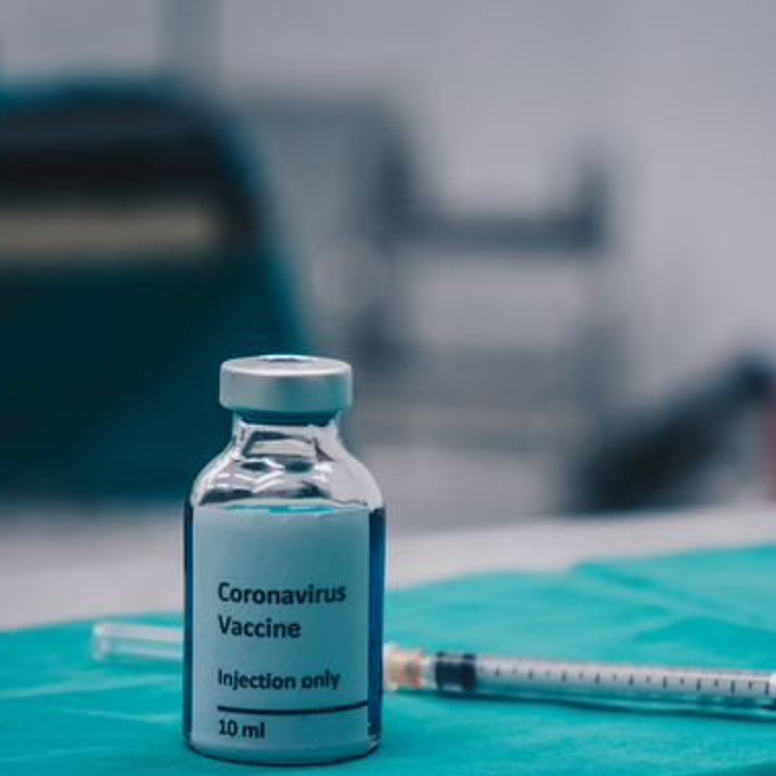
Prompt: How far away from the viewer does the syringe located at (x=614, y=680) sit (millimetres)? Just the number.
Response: 364

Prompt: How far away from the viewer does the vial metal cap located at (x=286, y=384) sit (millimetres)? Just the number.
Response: 322

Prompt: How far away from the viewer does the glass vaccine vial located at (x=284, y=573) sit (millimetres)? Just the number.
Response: 323

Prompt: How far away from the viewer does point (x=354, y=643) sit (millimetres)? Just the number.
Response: 329

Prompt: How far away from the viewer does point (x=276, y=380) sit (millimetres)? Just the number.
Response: 322

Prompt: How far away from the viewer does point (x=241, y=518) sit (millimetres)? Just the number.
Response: 324

